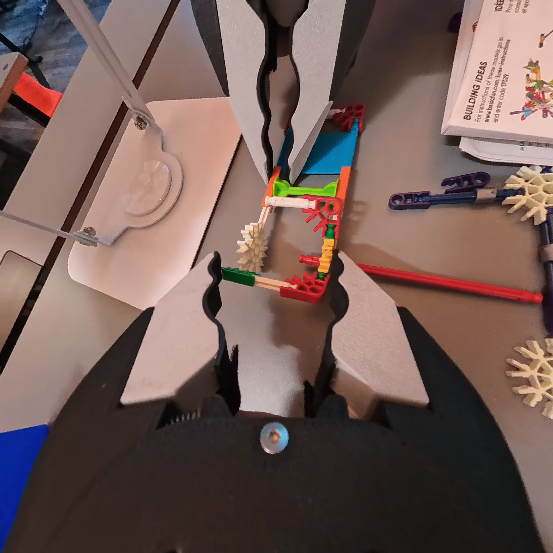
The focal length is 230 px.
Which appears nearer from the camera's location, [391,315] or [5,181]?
[391,315]

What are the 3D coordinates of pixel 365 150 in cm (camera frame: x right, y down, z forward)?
(6.8, -9.7, 17.9)

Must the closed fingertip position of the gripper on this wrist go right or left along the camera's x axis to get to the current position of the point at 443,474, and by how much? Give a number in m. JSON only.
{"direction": "right", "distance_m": 0.032}

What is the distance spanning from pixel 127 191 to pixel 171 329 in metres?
0.227

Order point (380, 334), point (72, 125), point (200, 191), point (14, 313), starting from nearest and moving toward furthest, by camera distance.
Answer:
point (380, 334) < point (200, 191) < point (14, 313) < point (72, 125)

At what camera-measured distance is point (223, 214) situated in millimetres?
208

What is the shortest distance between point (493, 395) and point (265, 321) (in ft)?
0.448

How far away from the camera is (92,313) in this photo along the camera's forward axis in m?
0.233

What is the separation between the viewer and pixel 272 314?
0.173 meters

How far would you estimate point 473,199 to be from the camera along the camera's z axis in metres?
0.143

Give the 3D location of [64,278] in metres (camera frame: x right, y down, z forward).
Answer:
(-0.237, 0.002, 0.260)

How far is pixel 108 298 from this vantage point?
230mm

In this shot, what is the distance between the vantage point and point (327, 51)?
126mm

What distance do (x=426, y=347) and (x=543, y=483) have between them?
0.115 m

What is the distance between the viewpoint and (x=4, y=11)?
2961 mm

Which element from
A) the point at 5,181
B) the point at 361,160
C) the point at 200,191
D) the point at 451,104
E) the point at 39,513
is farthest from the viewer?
the point at 5,181

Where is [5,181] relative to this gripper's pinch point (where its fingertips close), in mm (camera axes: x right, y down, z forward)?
(-1032, -347, 730)

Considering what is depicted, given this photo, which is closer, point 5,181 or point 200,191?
point 200,191

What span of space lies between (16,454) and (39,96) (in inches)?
118.50

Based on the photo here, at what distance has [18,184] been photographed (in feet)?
1.133

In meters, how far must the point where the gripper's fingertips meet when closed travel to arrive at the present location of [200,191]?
0.119

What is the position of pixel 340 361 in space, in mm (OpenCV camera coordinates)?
(19, 25, 69)

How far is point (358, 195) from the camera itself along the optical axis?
0.566ft

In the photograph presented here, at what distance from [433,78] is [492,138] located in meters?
0.076

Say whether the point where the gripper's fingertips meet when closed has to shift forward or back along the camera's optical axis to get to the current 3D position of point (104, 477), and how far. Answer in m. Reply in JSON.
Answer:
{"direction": "back", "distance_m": 0.108}

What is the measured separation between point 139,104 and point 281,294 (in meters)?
0.241

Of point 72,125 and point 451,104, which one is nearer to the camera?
point 451,104
